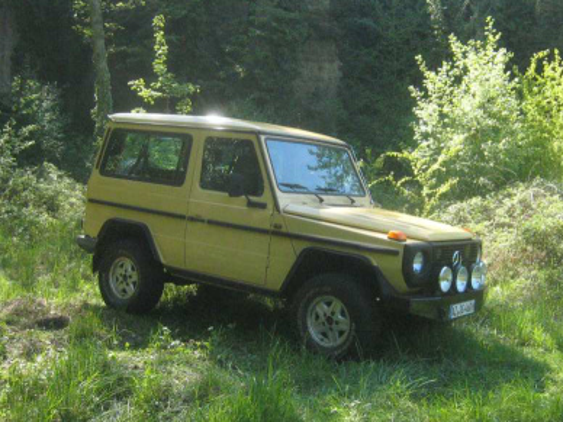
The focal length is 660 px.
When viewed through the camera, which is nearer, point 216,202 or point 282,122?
point 216,202

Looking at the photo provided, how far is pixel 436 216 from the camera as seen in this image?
11196 mm

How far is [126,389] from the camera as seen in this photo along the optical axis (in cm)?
453

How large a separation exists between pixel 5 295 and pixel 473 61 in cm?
998

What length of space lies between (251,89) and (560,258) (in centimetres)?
1761

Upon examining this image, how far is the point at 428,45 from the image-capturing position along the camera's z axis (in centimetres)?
2750

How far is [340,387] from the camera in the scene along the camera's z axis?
15.4ft

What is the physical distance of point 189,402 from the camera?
4347 millimetres

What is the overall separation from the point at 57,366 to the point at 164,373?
72cm

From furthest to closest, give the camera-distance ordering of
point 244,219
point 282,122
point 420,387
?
point 282,122
point 244,219
point 420,387

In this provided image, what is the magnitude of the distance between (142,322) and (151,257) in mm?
666

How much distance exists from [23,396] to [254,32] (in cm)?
2083

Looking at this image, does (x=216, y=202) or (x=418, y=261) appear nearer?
(x=418, y=261)

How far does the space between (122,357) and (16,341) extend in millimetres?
990

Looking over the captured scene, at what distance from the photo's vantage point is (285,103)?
25195 millimetres

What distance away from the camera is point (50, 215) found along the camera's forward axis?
12.0 metres

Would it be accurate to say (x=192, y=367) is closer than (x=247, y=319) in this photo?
Yes

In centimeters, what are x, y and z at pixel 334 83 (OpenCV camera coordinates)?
(227, -544, 2802)

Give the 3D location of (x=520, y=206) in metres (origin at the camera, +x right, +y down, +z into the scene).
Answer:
(3.69, -0.07, 10.03)

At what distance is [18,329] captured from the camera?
5.94 meters

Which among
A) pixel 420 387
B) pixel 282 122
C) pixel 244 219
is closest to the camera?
pixel 420 387

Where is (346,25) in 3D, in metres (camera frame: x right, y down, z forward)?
(2.75, -7.89, 27.90)

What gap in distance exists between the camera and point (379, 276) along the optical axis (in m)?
5.21
